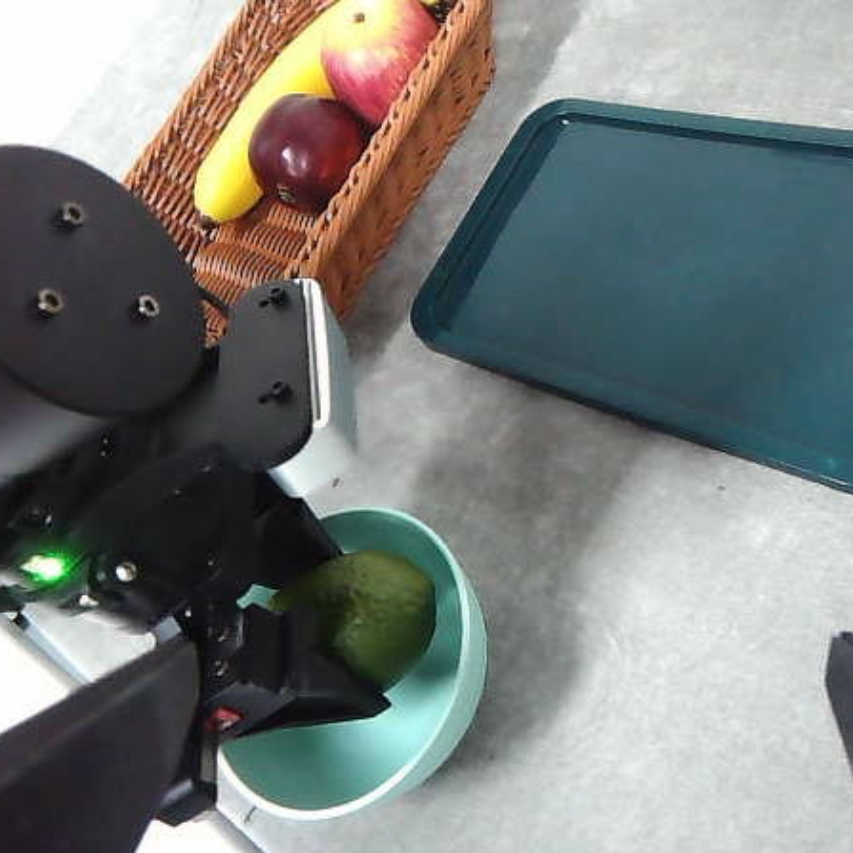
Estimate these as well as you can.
(1) How much farther forward along the approach axis is the basket at [332, 247] than the fingertips? Use inches. Number only.
Solution: 13.4
(2) Relative to my gripper, is the dark tray at [777, 294] on the left or the right?
Solution: right
(3) The dark tray at [777, 294]: still ahead of the fingertips after they advance 20 inches in the direction they face?
Solution: no
(4) Sideways and up-down adjustment to point the claw at the basket at [332, 247]? Use inches. Number only. Positive means right and down.
Solution: (-3.6, -0.5)
(5) Work out how far left or right the teal bowl at [319, 771] is from the claw. Use inches. Number only. Positive means right.
Solution: -2.9
(6) How far must I push the gripper forward so the fingertips line up with the teal bowl at [319, 771]? Use inches. Number only.
Solution: 6.4
